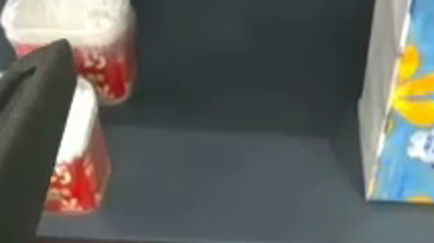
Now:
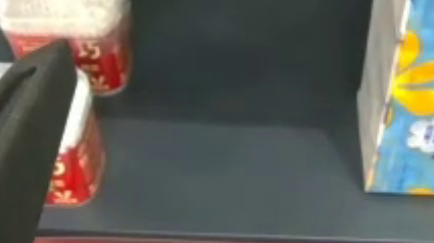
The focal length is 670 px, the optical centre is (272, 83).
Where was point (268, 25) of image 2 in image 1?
[271, 34]
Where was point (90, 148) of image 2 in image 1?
[95, 158]
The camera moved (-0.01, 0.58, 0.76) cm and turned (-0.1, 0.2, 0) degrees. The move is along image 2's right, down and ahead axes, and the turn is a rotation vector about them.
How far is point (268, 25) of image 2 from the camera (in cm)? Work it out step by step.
Same point in image 1: (271, 34)
Lens distortion: small
With the camera's turn undone = (271, 34) rotated by (0.1, -0.2, 0) degrees = (269, 33)
Parallax in y = 33 - 25 = 8 px, too small to triangulate
Depth by eye ≈ 59.2 cm
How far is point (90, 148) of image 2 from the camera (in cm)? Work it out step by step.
Same point in image 1: (95, 158)
Lens distortion: small
With the camera's turn undone = (95, 158) rotated by (0.1, -0.2, 0) degrees = (93, 157)
Parallax in y = 157 - 148 = 9 px, too small to triangulate
Depth by eye ≈ 44.7 cm
